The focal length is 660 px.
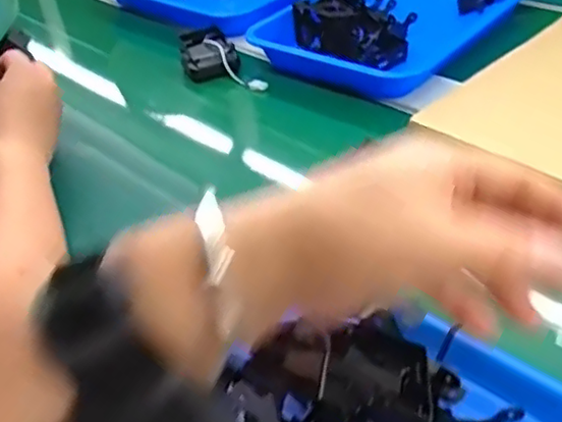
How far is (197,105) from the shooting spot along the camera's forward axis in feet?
4.895

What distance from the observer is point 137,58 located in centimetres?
139.7

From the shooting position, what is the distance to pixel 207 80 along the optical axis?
0.882 m

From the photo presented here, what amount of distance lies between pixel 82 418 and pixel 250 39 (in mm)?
708

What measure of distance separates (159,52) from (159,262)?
1.220 metres

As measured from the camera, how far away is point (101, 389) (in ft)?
0.746

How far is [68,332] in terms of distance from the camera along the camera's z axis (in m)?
0.222

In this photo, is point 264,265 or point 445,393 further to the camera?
point 445,393

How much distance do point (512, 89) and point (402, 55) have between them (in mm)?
157

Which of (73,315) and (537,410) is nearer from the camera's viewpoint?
(73,315)

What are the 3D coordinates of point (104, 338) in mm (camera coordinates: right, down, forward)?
(-61, 44, 225)

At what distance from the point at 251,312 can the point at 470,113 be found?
21.59 inches

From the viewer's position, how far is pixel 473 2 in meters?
0.959

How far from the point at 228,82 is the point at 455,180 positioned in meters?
0.680

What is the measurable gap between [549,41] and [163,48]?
0.804 m

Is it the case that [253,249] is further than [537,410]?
No

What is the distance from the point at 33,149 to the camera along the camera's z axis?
0.619 m

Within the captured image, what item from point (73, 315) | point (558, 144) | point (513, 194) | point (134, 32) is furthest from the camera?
point (134, 32)

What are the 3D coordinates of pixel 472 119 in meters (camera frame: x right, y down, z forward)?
(0.205, -0.098, 0.711)

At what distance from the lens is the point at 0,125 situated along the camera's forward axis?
2.001ft

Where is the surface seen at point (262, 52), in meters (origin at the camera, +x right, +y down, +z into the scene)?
(-0.026, -0.216, 0.894)

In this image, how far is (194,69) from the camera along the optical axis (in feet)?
2.864

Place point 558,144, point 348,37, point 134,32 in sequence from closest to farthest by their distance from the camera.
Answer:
point 558,144
point 348,37
point 134,32
